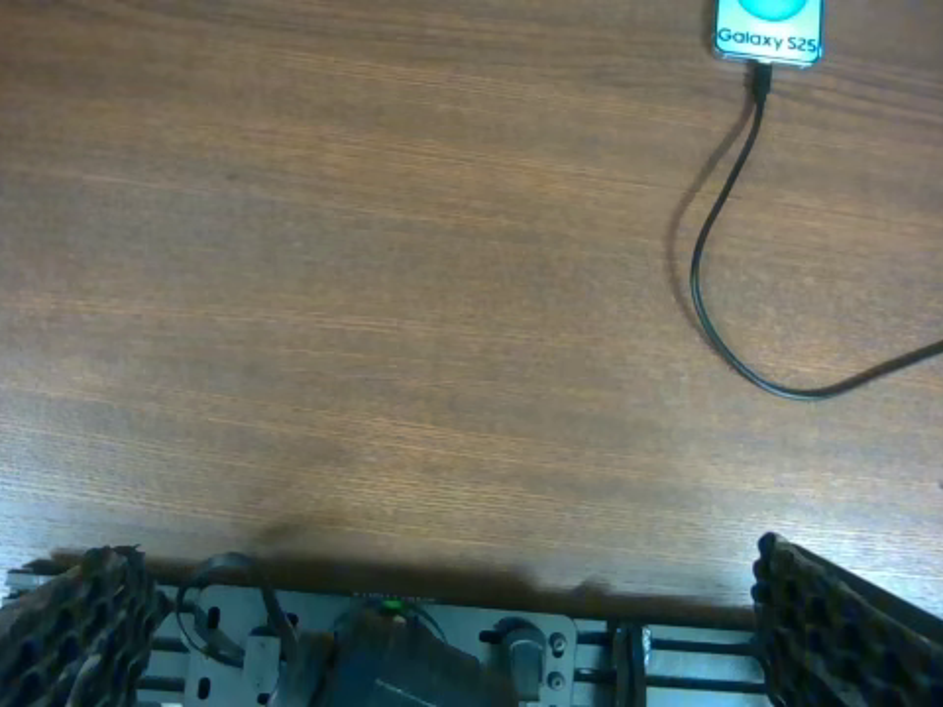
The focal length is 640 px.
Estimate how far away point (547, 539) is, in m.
0.369
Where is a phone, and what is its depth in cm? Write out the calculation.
Position in the image: (767, 30)
Opposite edges: (716, 33), (822, 33)
Apparent size = 822 - 716 = 106 px
Actual size: about 6.9 cm
Depth = focal length * actual size / apparent size = 640 * 6.9 / 106 = 41.7 cm
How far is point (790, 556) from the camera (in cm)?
9.0
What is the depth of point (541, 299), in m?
0.382
